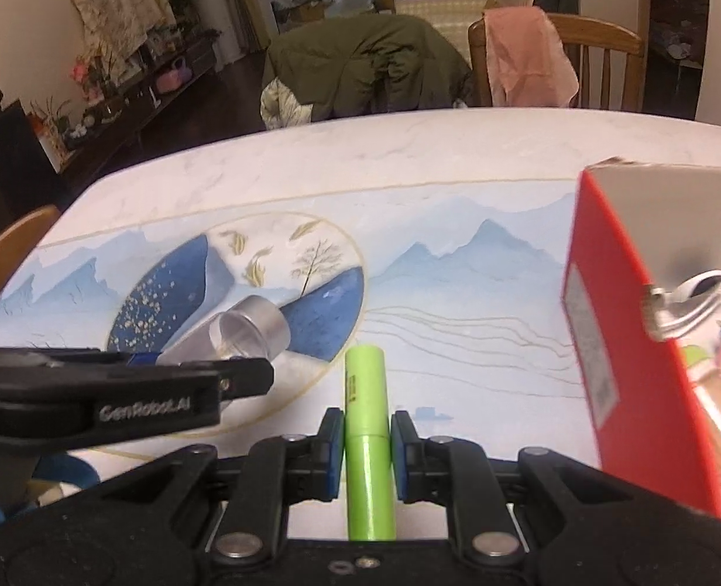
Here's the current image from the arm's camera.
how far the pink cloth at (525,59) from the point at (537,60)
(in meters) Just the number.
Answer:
0.032
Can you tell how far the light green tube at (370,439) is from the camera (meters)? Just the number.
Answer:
0.131
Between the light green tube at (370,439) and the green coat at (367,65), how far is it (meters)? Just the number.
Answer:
1.196
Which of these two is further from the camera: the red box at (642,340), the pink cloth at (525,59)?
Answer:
pink cloth
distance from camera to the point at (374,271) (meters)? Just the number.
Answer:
0.354
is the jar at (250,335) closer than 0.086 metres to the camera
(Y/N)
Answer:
N
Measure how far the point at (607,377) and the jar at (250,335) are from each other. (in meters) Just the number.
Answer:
0.189
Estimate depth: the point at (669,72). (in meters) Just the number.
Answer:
2.314
